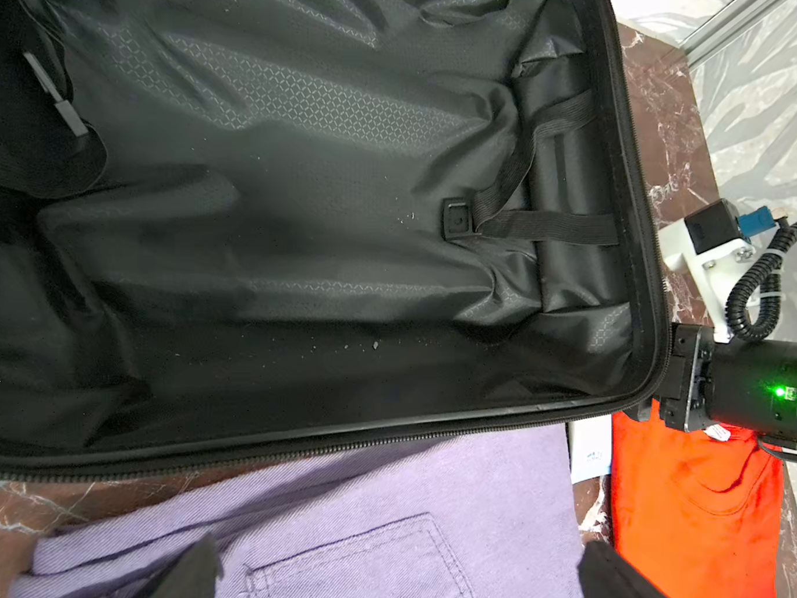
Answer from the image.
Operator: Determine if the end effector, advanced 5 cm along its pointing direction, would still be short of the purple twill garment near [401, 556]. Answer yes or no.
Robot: yes
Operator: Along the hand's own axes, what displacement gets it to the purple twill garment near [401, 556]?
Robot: 0.4 cm to the right / 13.3 cm down / 10.0 cm forward
